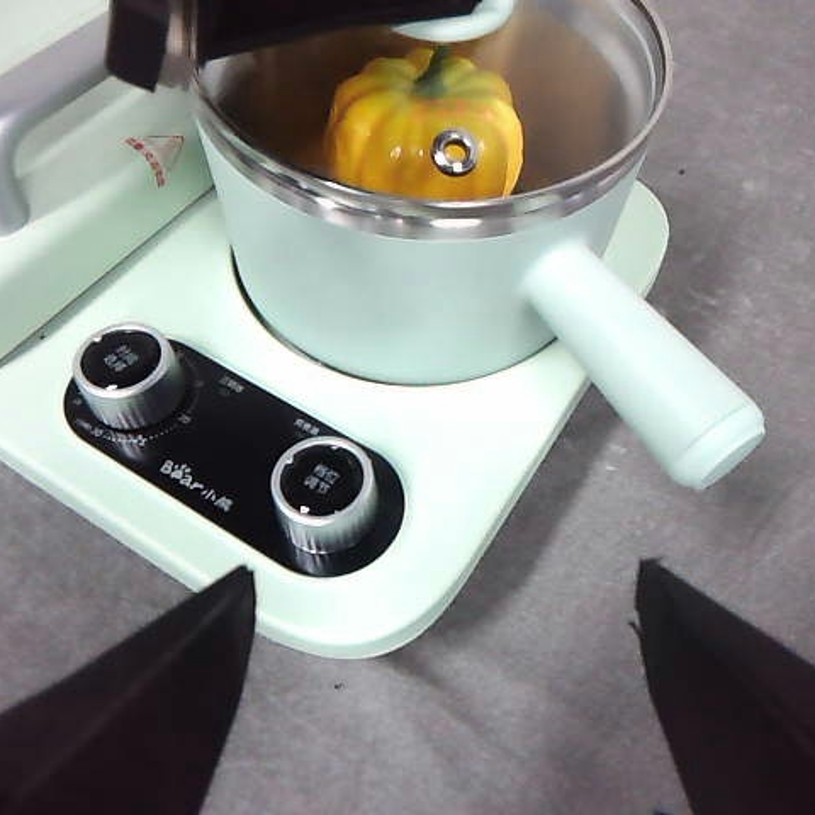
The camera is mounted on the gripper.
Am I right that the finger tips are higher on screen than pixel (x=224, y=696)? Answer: Yes.
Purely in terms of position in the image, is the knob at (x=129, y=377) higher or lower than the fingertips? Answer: The knob at (x=129, y=377) is higher in the image.
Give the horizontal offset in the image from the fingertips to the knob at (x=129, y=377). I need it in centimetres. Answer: Measured left/right from the fingertips, the knob at (x=129, y=377) sits 10.7 centimetres left.
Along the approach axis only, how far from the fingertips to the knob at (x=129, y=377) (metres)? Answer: The axial distance from the jaws to the knob at (x=129, y=377) is 0.143 metres.
